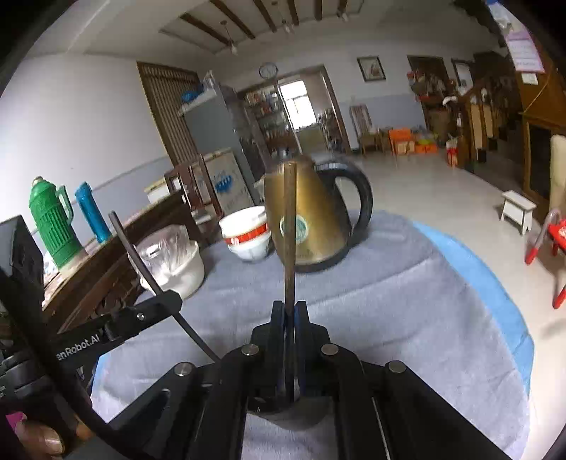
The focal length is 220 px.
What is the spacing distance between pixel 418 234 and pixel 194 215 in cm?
155.3

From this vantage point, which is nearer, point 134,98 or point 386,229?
point 386,229

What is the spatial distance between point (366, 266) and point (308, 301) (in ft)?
0.413

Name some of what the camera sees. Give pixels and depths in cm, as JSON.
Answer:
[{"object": "brass kettle", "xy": [311, 219], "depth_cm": 36.8}]

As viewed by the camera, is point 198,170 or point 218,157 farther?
point 218,157

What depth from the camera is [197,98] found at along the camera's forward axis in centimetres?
217.6

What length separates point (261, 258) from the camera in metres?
0.511

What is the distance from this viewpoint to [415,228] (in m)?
0.419

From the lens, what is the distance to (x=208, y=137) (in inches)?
97.42

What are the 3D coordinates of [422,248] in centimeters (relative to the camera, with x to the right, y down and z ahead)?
(26.3, -0.2, 36.1)

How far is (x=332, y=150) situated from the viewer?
14.113 feet

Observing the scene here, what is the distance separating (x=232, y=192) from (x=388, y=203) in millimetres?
1570

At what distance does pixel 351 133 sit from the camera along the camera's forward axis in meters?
3.790

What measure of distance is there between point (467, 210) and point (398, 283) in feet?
5.698

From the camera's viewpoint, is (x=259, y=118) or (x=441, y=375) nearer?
(x=441, y=375)

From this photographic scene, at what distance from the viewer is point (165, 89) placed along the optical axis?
198.3 centimetres

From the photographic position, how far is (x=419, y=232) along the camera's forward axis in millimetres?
406

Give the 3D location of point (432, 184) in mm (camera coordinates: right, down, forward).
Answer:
(1614, -723, 1933)
